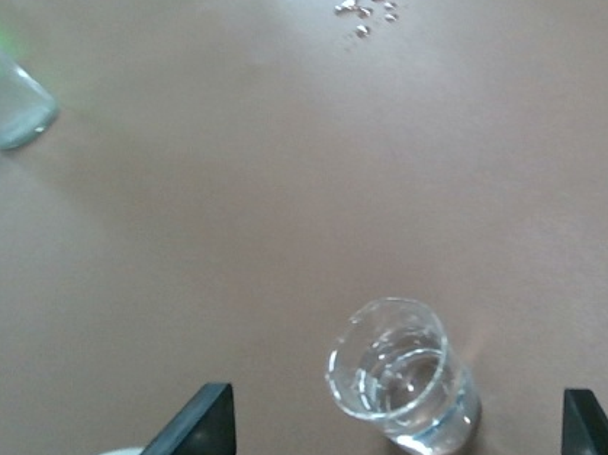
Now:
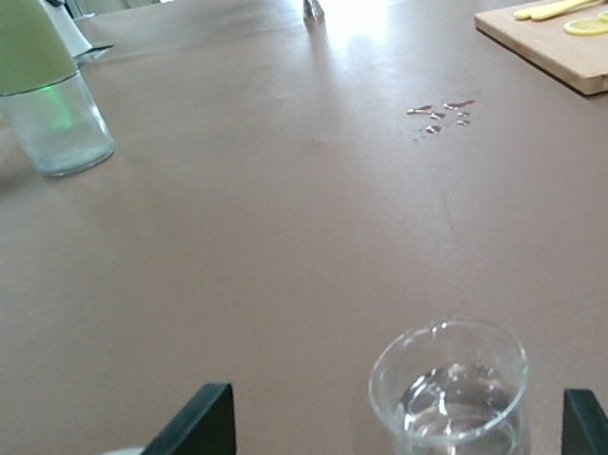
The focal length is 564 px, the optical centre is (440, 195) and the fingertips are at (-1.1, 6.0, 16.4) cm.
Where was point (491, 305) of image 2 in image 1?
[447, 251]
